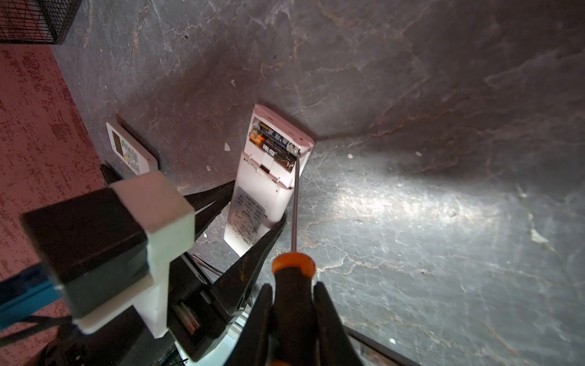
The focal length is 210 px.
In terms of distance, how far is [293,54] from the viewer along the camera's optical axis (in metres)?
0.135

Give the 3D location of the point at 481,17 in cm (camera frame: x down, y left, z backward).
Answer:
(-6.1, -7.9, -8.4)

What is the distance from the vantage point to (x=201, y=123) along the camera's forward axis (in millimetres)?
218

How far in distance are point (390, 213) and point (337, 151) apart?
5.1cm

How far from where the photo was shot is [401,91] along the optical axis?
108 mm

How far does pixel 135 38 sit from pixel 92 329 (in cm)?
27.9

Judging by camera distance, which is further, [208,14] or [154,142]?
[154,142]

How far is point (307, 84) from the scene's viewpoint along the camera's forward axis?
0.136 metres

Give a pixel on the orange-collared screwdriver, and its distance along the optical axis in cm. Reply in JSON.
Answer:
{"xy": [293, 266], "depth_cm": 8.5}

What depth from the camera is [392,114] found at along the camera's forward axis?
114 mm

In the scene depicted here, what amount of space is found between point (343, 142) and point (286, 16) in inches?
3.25

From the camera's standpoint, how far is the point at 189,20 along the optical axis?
0.584 ft

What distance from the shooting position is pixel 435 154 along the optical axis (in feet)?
0.357

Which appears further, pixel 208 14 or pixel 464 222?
pixel 208 14

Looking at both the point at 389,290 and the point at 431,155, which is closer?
the point at 431,155

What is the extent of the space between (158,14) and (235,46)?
109 mm

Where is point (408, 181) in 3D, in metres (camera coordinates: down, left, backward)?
(0.002, -0.070, -0.121)

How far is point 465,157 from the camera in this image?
10.2 cm
